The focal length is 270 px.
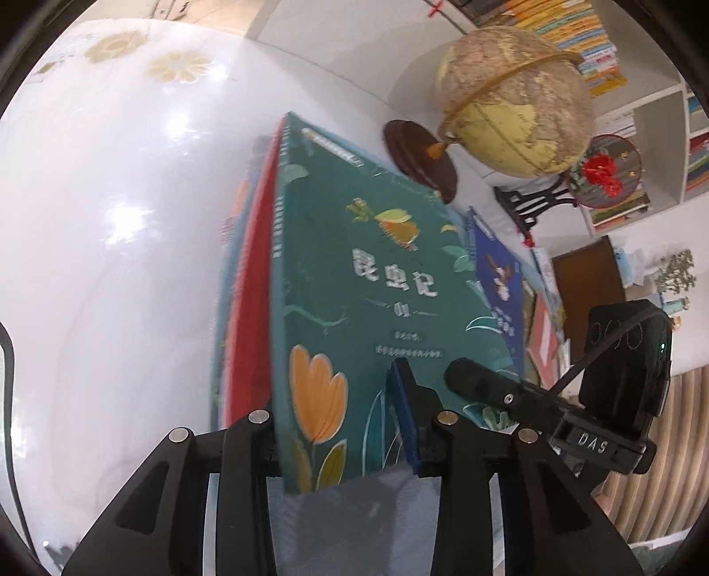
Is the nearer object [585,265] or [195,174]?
[195,174]

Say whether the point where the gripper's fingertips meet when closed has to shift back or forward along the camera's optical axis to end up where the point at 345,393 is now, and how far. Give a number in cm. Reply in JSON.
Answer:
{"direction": "back", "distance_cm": 2.5}

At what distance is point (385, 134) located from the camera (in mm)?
291

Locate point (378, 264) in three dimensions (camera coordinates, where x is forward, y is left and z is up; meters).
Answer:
(0.151, -0.015, 0.017)

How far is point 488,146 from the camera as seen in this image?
0.21 metres

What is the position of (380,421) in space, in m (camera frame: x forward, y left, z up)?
(0.108, -0.012, -0.054)

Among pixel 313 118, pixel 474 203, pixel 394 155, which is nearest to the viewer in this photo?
pixel 313 118

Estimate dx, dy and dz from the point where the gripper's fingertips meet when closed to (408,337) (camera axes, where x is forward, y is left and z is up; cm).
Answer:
(0.8, -3.0, 1.3)

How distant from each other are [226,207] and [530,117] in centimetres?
25.2

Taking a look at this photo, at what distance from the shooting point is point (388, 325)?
0.14 m

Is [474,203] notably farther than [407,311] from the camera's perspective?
Yes

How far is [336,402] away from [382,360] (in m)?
0.03

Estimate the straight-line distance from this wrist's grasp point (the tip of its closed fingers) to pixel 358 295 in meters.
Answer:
0.04

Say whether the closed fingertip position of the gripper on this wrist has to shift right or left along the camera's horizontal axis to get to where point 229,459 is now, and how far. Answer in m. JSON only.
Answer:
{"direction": "left", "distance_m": 0.031}

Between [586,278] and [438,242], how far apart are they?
0.80 metres

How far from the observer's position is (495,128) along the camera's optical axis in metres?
0.18

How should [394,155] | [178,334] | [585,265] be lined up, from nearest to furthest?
1. [178,334]
2. [394,155]
3. [585,265]

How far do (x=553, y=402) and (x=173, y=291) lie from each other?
20.8 centimetres

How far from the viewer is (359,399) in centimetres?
10.8

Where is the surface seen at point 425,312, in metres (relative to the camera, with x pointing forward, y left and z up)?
(0.154, -0.043, -0.010)

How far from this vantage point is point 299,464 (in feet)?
0.24

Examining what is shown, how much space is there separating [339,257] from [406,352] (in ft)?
0.19

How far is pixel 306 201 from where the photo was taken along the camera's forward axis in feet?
0.45

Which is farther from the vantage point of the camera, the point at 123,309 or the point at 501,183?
the point at 501,183

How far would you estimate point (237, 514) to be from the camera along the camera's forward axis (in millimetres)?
40

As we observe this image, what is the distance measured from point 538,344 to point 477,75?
1.354 ft

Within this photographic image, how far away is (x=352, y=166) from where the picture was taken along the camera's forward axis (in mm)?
179
